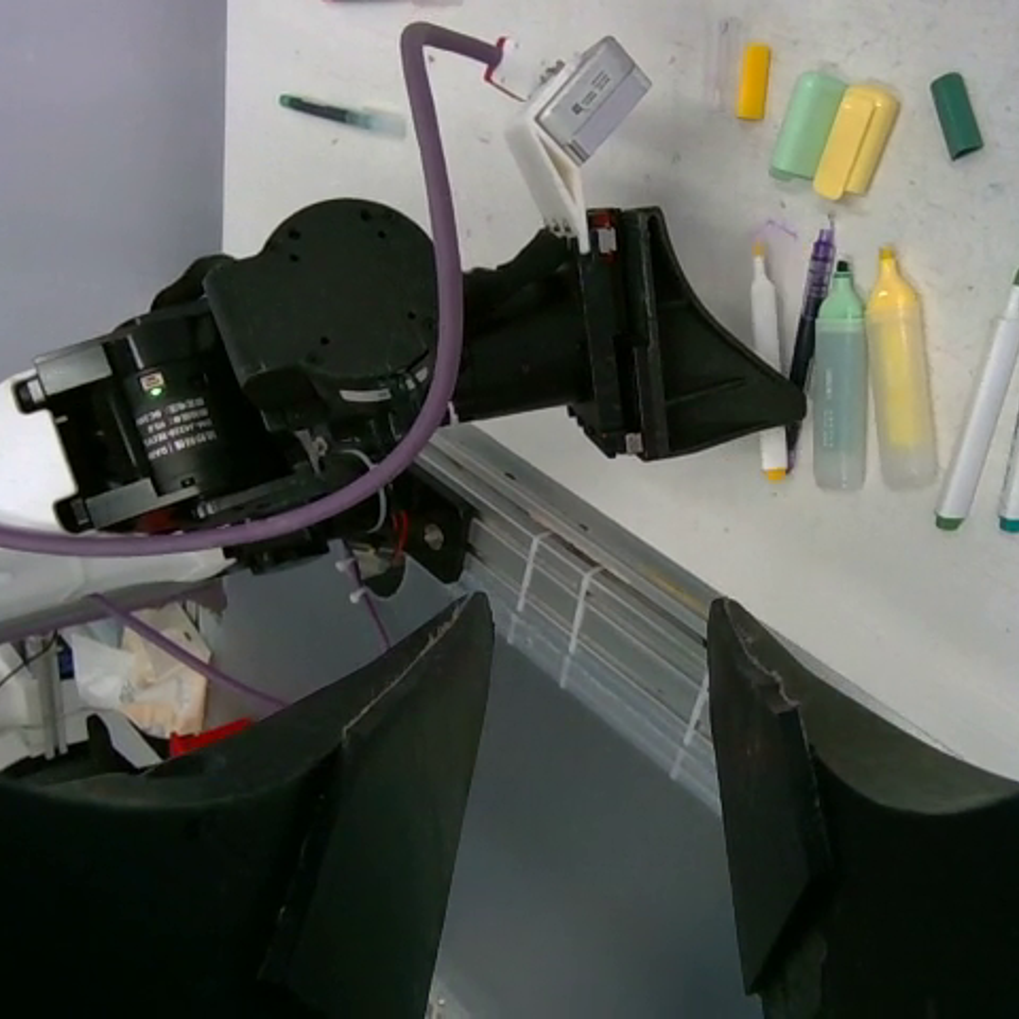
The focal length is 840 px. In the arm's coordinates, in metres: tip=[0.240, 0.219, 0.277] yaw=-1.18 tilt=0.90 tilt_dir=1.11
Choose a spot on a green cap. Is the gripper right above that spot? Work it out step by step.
Green cap: pixel (956, 115)
Spot straight below the gripper: (1016, 443)
Error right in the picture ~ -0.036 m
Error up in the picture ~ 0.126 m
Picture right, in the arm's axes = (cos(yaw), sin(yaw)) = (cos(-1.18), sin(-1.18)) = (0.381, -0.925)
Picture up, in the arm's axes = (-sin(yaw), cos(yaw)) = (0.925, 0.381)
Move = error right * picture right + error up * picture up = -0.036 * (0.381, -0.925) + 0.126 * (0.925, 0.381) = (0.103, 0.081) m
New position = tip + move = (0.240, 0.219) + (0.103, 0.081) = (0.343, 0.300) m
Length of the move = sqrt(0.103**2 + 0.081**2) = 0.131 m
Lined up (within 0.02 m)? 0.131 >= 0.02, so no
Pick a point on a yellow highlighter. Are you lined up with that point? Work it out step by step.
Yellow highlighter: pixel (899, 372)
Spot straight below the gripper: (1016, 443)
Error right in the picture ~ -0.050 m
Error up in the picture ~ 0.026 m
Picture right, in the arm's axes = (cos(yaw), sin(yaw)) = (cos(-1.18), sin(-1.18)) = (0.381, -0.925)
Picture up, in the arm's axes = (-sin(yaw), cos(yaw)) = (0.925, 0.381)
Move = error right * picture right + error up * picture up = -0.050 * (0.381, -0.925) + 0.026 * (0.925, 0.381) = (0.005, 0.056) m
New position = tip + move = (0.240, 0.219) + (0.005, 0.056) = (0.245, 0.275) m
Length of the move = sqrt(0.005**2 + 0.056**2) = 0.056 m
Lined up (within 0.02 m)? 0.056 >= 0.02, so no
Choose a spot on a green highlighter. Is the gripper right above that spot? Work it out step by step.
Green highlighter: pixel (818, 94)
Spot straight below the gripper: (1016, 443)
Error right in the picture ~ -0.092 m
Error up in the picture ~ 0.139 m
Picture right, in the arm's axes = (cos(yaw), sin(yaw)) = (cos(-1.18), sin(-1.18)) = (0.381, -0.925)
Picture up, in the arm's axes = (-sin(yaw), cos(yaw)) = (0.925, 0.381)
Move = error right * picture right + error up * picture up = -0.092 * (0.381, -0.925) + 0.139 * (0.925, 0.381) = (0.094, 0.138) m
New position = tip + move = (0.240, 0.219) + (0.094, 0.138) = (0.334, 0.357) m
Length of the move = sqrt(0.094**2 + 0.138**2) = 0.167 m
Lined up (within 0.02 m)? 0.167 >= 0.02, so no
